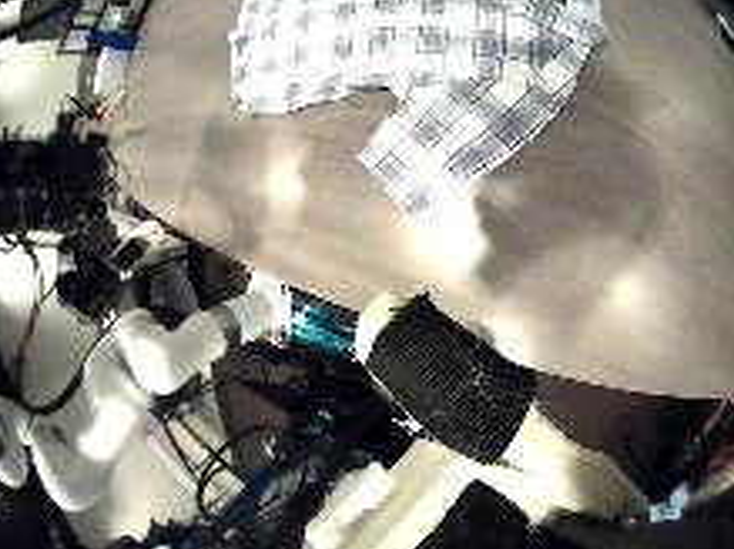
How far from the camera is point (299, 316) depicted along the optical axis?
543 millimetres

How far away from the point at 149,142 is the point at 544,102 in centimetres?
89.9

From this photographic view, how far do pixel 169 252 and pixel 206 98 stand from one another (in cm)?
153.5

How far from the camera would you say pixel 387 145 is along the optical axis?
27.2 cm

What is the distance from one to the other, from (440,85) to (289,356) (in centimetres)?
60.8

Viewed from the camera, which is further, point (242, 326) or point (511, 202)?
point (242, 326)

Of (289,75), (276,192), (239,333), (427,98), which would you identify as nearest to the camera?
(427,98)

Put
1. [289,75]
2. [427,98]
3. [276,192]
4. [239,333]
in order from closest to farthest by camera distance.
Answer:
1. [427,98]
2. [289,75]
3. [276,192]
4. [239,333]

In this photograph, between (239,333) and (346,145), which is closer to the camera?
(346,145)

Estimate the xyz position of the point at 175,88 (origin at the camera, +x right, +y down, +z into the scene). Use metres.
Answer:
(-0.465, -0.464, 0.425)

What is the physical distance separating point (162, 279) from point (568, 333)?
188.0 centimetres

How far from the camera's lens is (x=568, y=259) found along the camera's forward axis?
24.3 centimetres

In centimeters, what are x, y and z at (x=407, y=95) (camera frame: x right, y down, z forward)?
(4.8, -20.4, 24.9)

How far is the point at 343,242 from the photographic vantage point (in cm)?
35.4

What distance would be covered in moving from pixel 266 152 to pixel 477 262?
13.96 inches

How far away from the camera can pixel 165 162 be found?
19.55 inches

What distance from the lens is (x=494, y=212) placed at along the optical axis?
26.6cm

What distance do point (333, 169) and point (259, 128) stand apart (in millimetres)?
164

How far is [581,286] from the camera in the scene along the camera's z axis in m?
0.242

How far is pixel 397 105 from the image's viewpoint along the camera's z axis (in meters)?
0.273

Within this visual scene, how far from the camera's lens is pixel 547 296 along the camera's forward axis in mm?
262

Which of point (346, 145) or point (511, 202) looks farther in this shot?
point (346, 145)

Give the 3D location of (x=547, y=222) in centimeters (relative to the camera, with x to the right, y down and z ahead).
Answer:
(20.2, -5.7, 24.3)
